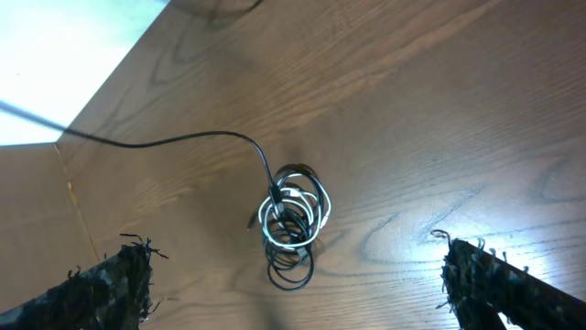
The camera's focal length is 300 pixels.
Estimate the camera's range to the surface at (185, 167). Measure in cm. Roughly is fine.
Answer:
about 63cm
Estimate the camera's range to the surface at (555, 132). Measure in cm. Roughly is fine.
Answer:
about 32cm
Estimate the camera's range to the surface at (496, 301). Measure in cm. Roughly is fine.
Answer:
about 8cm
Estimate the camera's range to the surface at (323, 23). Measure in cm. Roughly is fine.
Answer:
about 43cm
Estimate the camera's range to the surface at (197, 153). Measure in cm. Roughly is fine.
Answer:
about 61cm
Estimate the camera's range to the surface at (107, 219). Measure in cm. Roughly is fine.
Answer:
about 83cm
